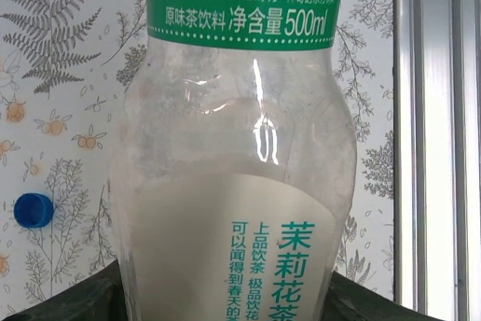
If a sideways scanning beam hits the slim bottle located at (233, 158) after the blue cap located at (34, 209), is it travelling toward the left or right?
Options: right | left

right

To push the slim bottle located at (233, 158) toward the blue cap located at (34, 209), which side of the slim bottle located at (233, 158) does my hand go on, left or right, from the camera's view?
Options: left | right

right

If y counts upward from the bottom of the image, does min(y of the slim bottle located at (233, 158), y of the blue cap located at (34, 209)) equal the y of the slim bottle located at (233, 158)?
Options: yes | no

no

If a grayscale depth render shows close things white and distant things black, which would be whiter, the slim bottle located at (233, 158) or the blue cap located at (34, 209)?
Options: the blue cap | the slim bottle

the slim bottle

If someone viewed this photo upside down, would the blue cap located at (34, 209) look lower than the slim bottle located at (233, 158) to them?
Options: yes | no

no

